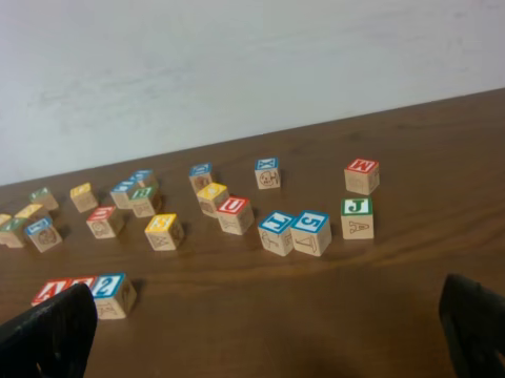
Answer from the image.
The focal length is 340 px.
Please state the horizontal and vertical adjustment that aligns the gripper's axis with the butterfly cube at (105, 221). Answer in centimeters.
Left by 19.5 centimeters; down by 14.5 centimeters.
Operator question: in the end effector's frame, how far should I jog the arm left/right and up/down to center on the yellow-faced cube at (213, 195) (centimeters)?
Left by 5.9 centimeters; down by 11.1 centimeters.
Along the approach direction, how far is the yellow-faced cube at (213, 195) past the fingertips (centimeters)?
30.3 centimeters.
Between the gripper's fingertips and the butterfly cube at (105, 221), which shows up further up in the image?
The butterfly cube at (105, 221).
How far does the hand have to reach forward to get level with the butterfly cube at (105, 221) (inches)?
11.7 inches.
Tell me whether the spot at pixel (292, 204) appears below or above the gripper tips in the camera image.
Above.
